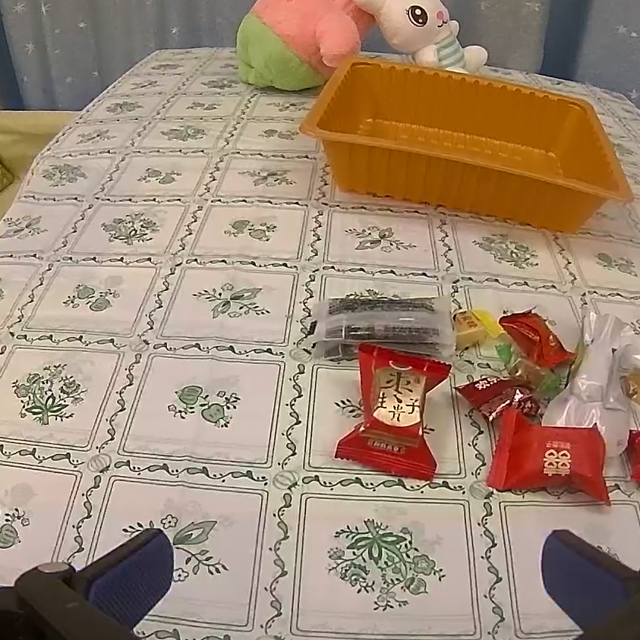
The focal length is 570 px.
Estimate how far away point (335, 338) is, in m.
0.324
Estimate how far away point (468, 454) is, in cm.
30.1
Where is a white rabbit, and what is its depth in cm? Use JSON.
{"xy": [427, 20], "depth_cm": 57.0}
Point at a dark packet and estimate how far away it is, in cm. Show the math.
Position in the image: (379, 327)
Edges: (315, 328), (452, 328)
Size in the image = 452 - 315 = 137 px
True size ≈ 8.0 cm
Depth = focal length * true size / size in the image = 570 * 8.0 / 137 = 33.3 cm
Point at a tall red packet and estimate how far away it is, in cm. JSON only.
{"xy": [393, 411], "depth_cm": 28.0}
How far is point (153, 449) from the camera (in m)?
0.287
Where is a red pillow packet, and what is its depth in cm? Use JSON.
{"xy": [553, 458], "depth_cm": 27.6}
